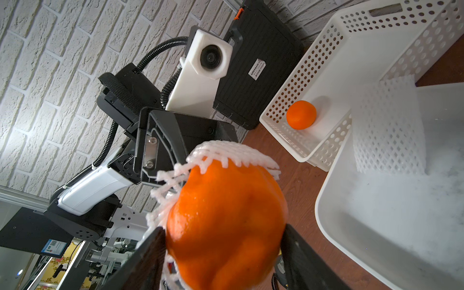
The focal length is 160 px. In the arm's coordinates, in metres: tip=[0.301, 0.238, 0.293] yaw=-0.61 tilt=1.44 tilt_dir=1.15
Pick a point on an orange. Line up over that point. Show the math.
Orange: pixel (226, 220)
Where the gripper would land: (225, 235)
Offset right in the picture ~ 0.019 m
Offset up in the picture ~ -0.003 m
Picture right, in the arm's axes = (cos(yaw), sin(yaw)) = (cos(-0.61), sin(-0.61)) = (0.820, -0.573)
Picture up, in the arm's axes = (-sin(yaw), cos(yaw)) = (0.573, 0.820)
Move = offset right * picture right + offset up * picture up = 0.019 * (0.820, -0.573) + (-0.003) * (0.573, 0.820) = (0.014, -0.013) m
Goal = tip + move = (0.301, 0.238) + (0.014, -0.013) = (0.315, 0.225) m
Length of the move = sqrt(0.014**2 + (-0.013)**2) = 0.019 m
Lined up already (within 0.02 m)? 0.019 < 0.02, so yes
